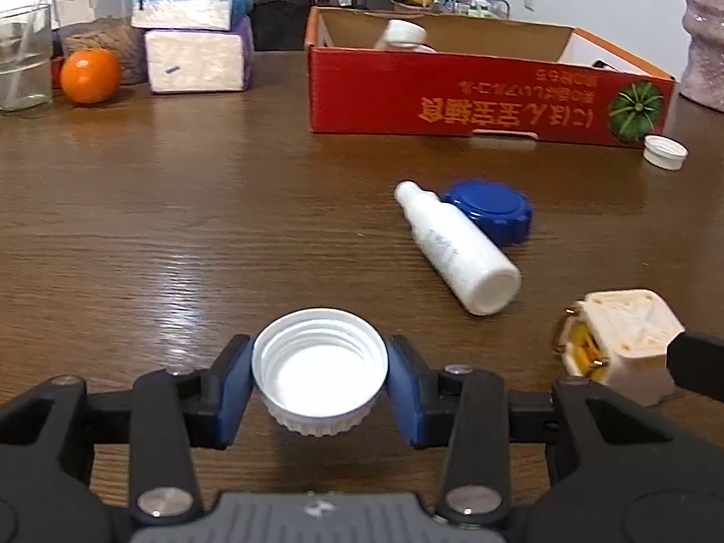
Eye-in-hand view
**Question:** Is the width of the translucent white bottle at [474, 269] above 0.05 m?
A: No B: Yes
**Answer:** A: No

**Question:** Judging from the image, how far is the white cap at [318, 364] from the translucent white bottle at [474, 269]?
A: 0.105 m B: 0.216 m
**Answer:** A: 0.105 m

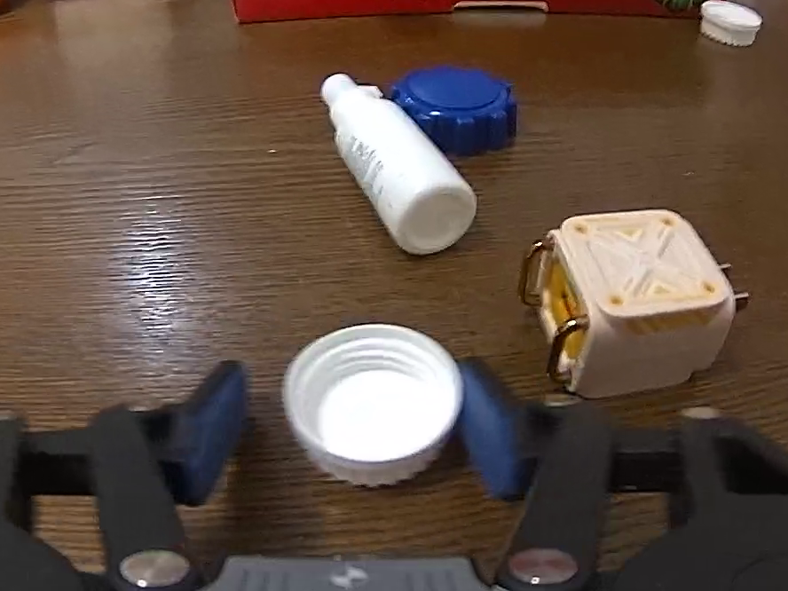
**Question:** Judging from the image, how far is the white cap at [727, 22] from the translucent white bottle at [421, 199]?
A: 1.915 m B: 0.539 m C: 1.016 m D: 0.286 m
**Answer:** D: 0.286 m

